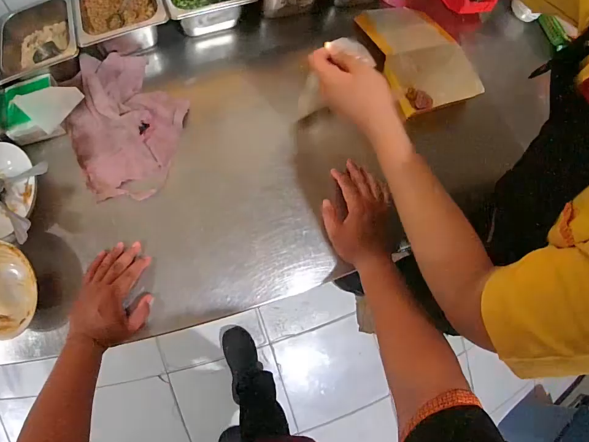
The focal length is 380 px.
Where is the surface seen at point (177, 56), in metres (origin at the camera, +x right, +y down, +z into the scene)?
(-0.220, -0.318, 0.659)

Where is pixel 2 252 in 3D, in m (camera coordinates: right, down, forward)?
(-0.452, 0.066, 0.468)

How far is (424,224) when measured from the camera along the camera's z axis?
1.318 ft

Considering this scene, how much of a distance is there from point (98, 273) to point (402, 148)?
1.497 feet

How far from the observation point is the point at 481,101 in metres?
0.706

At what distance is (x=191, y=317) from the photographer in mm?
557

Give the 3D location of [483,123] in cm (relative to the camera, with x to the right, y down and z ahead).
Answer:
(39.1, -17.8, 68.2)

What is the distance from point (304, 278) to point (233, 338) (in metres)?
0.859

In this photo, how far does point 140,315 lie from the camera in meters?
0.512

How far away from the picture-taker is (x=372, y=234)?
567 millimetres

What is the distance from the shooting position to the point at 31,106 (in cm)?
47.9

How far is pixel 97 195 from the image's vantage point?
54.9 cm

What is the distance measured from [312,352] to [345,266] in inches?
36.18

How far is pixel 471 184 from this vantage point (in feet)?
2.040

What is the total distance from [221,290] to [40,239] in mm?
322

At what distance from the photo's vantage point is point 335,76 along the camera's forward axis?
44.2cm
